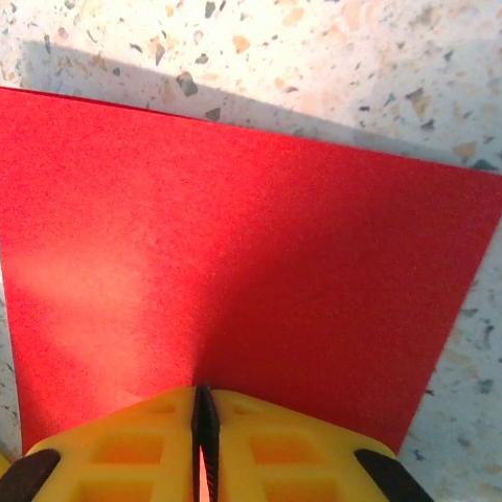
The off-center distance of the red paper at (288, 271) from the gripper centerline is 0.6 in right.
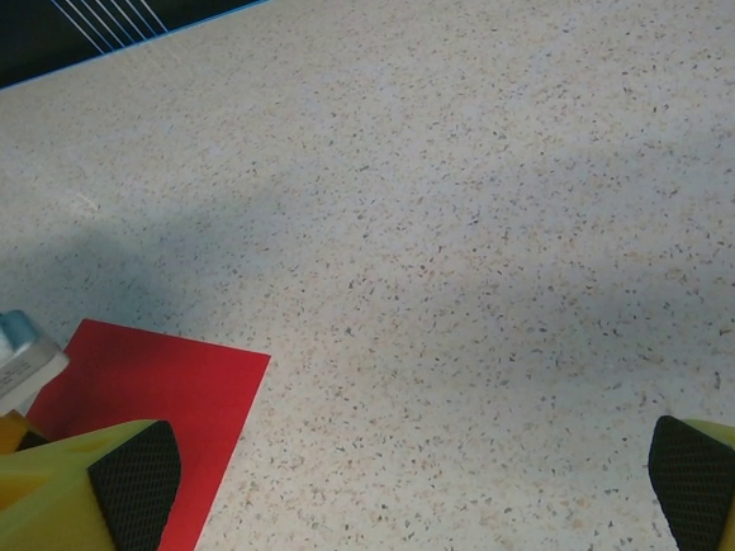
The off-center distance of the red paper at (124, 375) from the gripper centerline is 7.9 in left.
